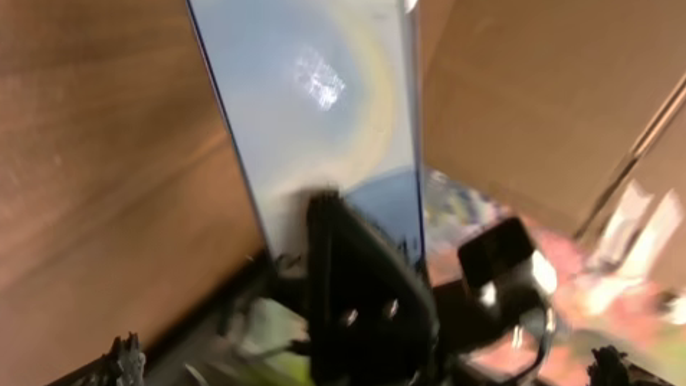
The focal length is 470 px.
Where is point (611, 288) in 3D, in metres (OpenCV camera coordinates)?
(0.602, 0.214, 1.000)

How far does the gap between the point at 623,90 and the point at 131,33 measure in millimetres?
865

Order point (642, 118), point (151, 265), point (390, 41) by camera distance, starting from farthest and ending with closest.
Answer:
point (642, 118) > point (151, 265) > point (390, 41)

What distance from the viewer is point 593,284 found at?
1015 millimetres

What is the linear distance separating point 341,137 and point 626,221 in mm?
950

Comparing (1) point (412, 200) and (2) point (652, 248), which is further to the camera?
(2) point (652, 248)

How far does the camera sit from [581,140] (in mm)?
905

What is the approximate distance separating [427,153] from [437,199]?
4.54 inches

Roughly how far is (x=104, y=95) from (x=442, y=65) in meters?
0.81

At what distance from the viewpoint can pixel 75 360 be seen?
34.4cm

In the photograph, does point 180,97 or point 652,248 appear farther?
point 652,248

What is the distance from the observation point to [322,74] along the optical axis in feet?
0.56

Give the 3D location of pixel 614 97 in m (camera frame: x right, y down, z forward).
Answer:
(0.510, -0.179, 0.849)

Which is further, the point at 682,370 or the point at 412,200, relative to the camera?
the point at 682,370

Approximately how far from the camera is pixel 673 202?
0.87m

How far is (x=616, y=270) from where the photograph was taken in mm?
980

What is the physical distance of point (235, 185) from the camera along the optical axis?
0.44 meters

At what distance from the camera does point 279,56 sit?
0.548ft

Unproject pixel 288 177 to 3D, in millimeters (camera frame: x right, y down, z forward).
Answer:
(-22, -6, 196)

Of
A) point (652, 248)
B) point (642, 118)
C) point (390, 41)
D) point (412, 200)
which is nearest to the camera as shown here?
point (390, 41)

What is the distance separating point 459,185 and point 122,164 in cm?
86.4

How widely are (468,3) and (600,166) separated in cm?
41.5

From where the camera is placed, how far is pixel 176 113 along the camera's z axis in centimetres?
31.3
